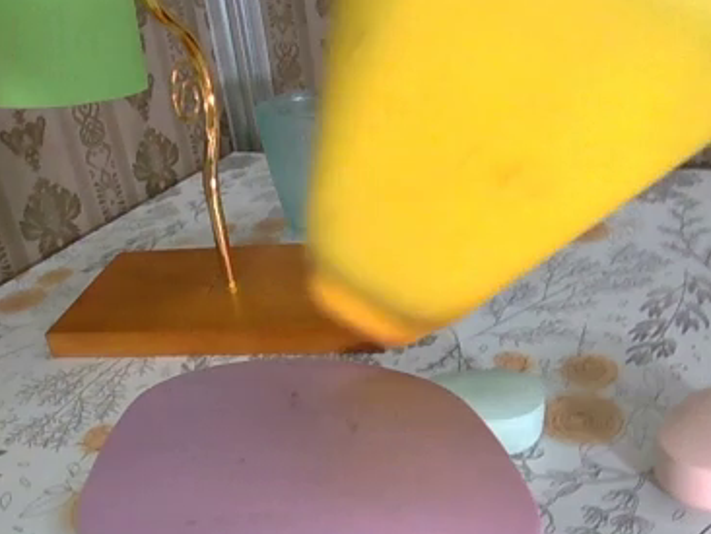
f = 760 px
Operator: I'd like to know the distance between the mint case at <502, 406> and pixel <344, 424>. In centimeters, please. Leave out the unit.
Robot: 27.5
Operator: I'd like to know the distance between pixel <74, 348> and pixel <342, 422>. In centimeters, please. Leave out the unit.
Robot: 43.0
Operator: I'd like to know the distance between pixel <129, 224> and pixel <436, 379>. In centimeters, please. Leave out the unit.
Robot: 40.1
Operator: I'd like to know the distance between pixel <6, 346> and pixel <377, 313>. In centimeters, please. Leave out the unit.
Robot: 48.4
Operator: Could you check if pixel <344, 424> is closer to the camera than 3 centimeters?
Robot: No
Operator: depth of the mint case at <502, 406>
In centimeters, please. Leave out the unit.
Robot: 33.3
